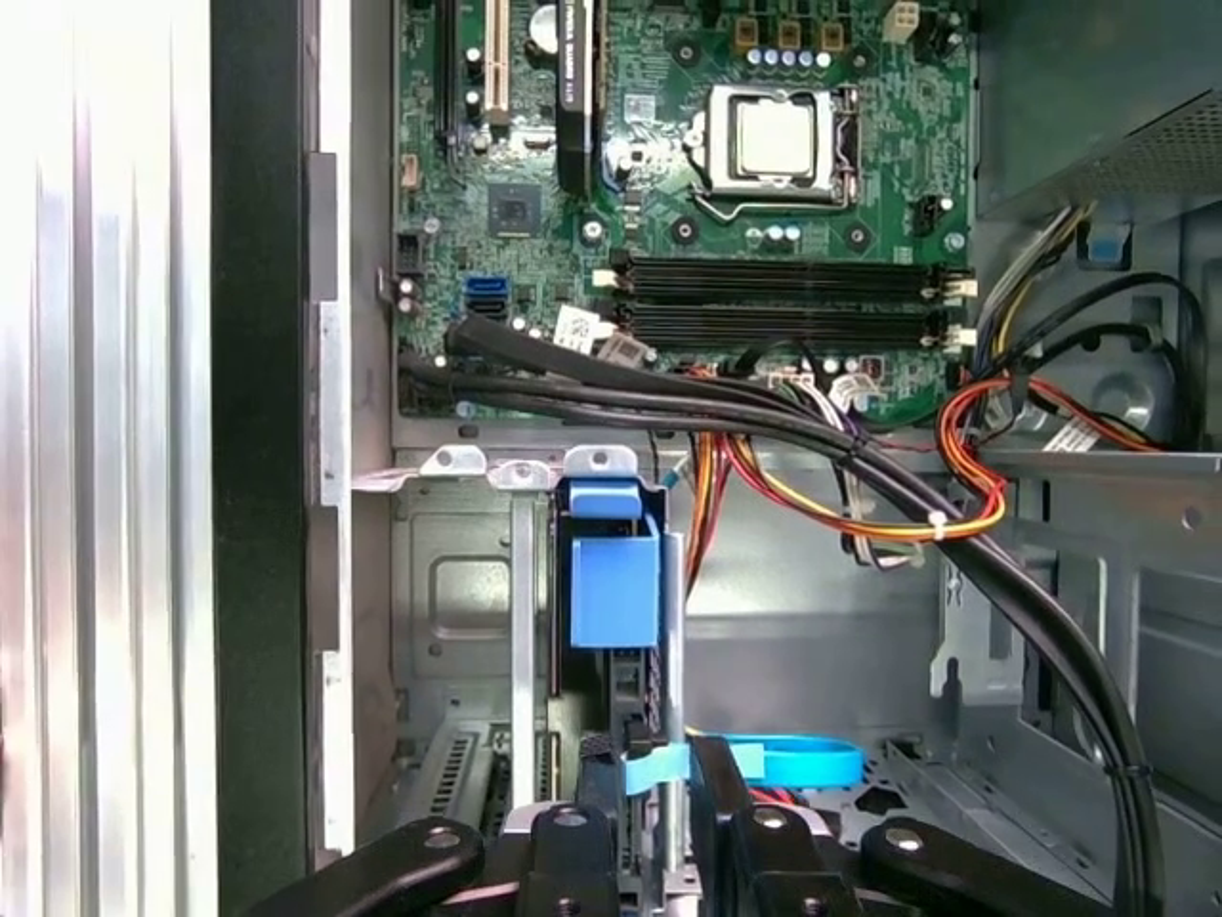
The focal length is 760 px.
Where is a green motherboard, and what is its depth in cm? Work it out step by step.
Pixel: (485, 209)
Opposite edges: (400, 177), (967, 177)
Size in pixels = 967 - 400 = 567 px
Real size ≈ 24.2 cm
Depth = focal length · real size / size in pixels = 760 · 24.2 / 567 = 32.4 cm
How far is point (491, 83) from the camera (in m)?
0.300
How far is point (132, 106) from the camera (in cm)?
31.7
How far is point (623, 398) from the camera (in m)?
0.245
